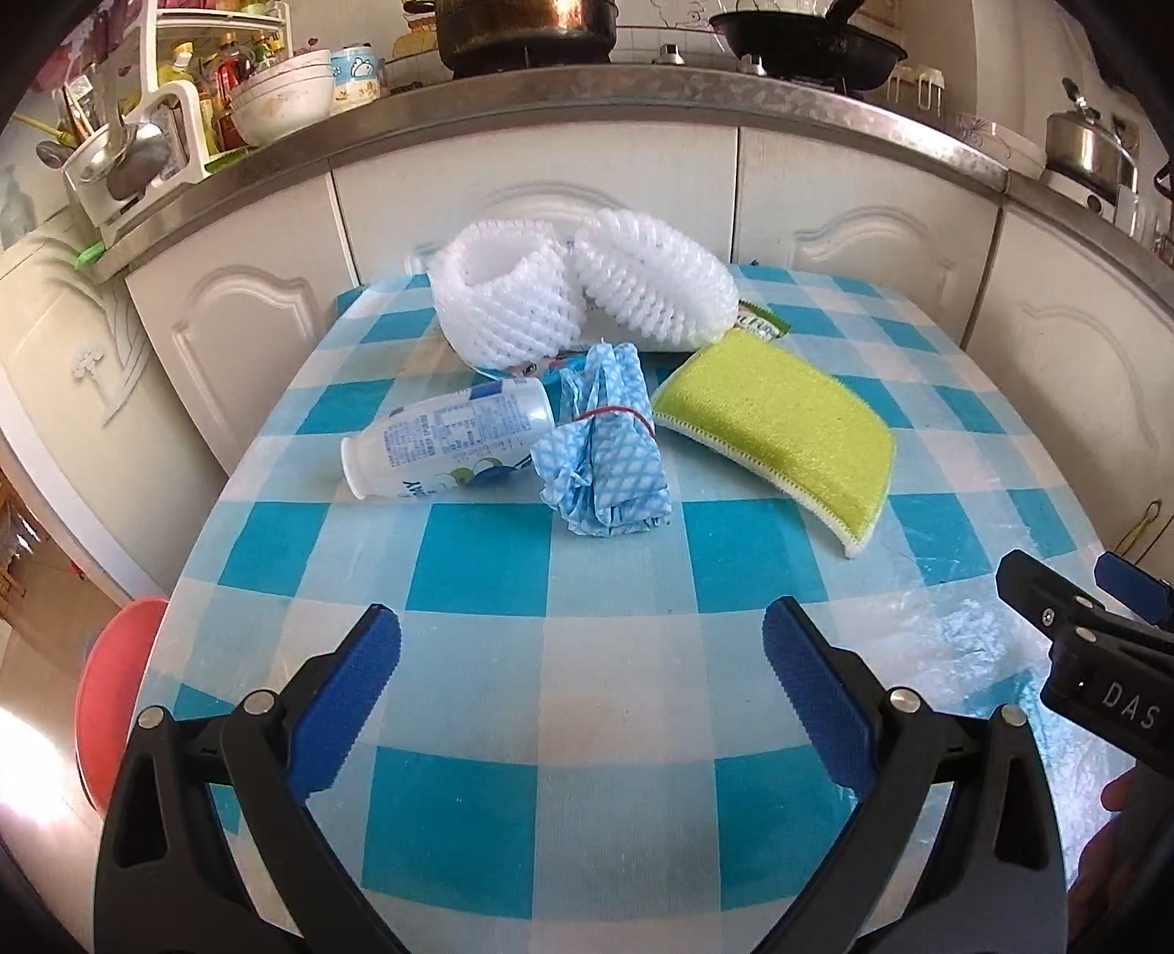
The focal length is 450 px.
What's the grasp width for the white plastic bottle seen at 448,441?
Answer: 39 mm
From the camera, how far is the yellow-green sponge seen at 786,434?
Answer: 192 mm
Next: the blue-and-white checked table seen at 588,720 or the steel counter seen at 588,103, which is closer to the camera?
Answer: The blue-and-white checked table
